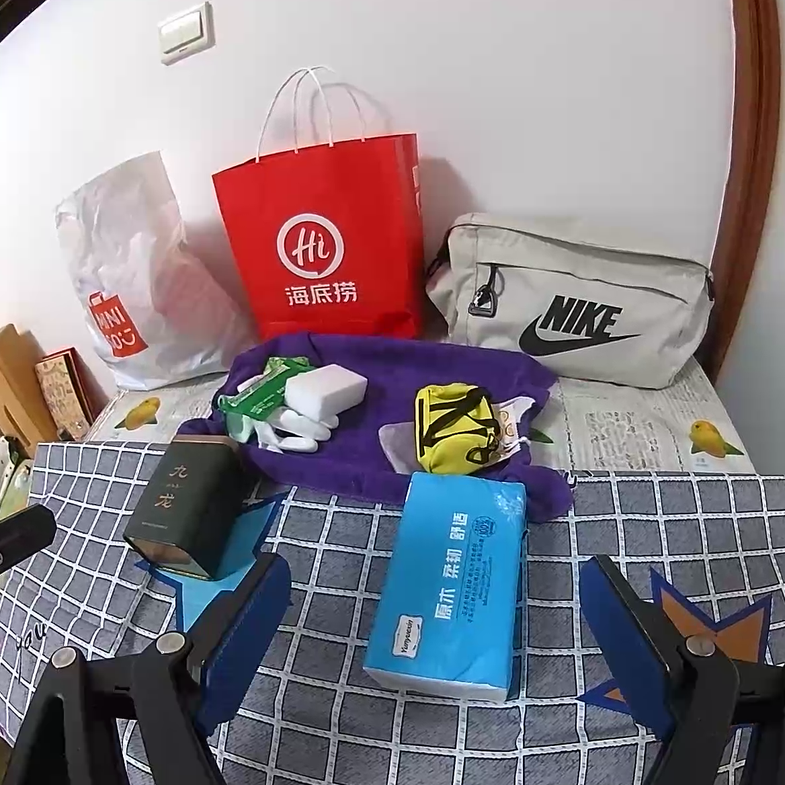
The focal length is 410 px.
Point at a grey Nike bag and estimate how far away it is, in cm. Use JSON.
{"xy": [596, 310], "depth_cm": 42.7}
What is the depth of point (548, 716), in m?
0.229
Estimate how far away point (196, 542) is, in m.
0.290
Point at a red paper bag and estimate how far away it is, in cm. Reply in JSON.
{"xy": [324, 224], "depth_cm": 40.9}
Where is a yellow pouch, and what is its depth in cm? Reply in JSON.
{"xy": [458, 434], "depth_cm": 37.2}
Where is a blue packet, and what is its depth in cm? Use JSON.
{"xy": [447, 610], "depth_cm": 23.9}
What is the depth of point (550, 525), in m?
0.340
